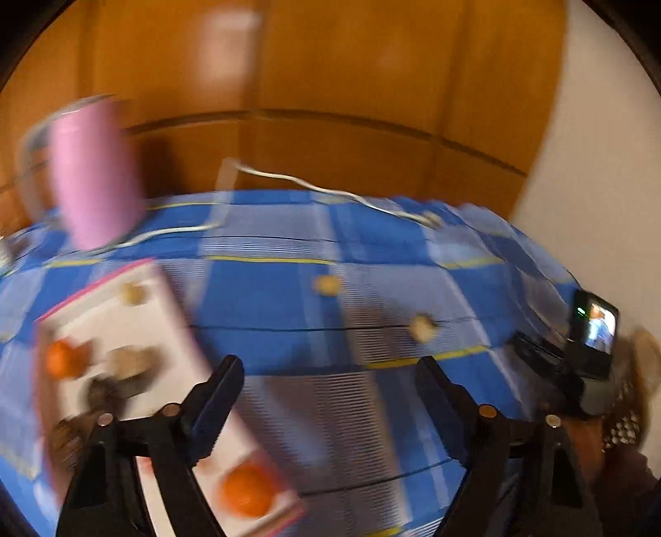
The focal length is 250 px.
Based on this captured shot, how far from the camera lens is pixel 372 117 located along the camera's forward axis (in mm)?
406

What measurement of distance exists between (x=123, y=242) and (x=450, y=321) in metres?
0.48

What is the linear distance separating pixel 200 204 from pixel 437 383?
1.463 feet

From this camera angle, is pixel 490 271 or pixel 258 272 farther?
pixel 490 271

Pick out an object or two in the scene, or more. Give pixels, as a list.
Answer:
- pink tray (174, 305)

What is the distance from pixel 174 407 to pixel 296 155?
479 mm

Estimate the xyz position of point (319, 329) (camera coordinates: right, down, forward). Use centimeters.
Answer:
(-1.0, 4.3, 25.8)

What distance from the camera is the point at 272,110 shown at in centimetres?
37.1

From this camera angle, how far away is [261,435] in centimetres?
16.8

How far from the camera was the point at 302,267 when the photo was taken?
320 mm

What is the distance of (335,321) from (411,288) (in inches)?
4.89

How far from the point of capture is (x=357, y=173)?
1.610 ft

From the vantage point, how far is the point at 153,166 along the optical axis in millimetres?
377

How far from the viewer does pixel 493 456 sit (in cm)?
4.7

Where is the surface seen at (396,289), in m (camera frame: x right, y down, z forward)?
(0.088, 0.002, 0.320)

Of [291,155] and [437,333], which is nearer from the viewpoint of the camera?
[437,333]

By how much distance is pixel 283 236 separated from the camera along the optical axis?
360mm

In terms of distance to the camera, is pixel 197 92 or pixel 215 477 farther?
pixel 197 92
